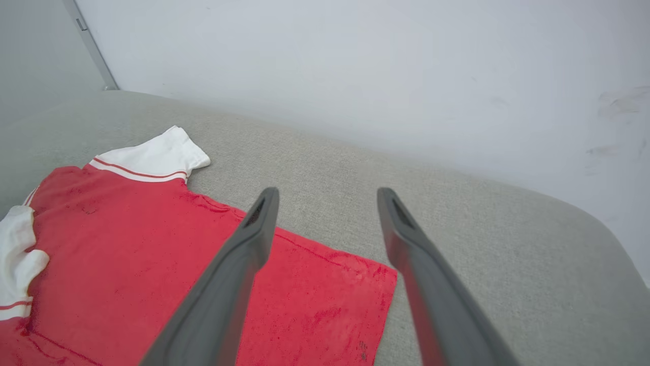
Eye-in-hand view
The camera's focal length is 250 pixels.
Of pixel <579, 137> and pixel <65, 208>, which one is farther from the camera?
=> Pixel <579, 137>.
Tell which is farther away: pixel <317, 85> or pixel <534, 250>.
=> Farther: pixel <317, 85>
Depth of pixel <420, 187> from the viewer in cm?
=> I'd say 35.9 centimetres.
